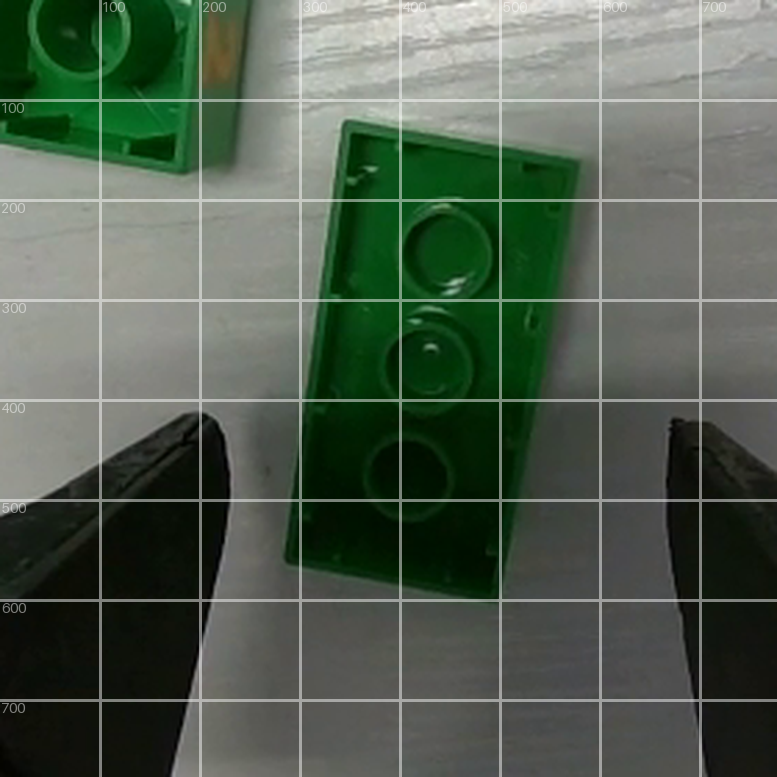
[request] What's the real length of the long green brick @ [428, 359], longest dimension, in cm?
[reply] 6.4 cm
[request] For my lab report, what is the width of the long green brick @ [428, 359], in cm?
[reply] 3.2 cm
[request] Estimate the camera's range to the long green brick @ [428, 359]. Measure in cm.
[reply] 15.4 cm
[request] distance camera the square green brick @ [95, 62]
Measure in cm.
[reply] 14.1 cm
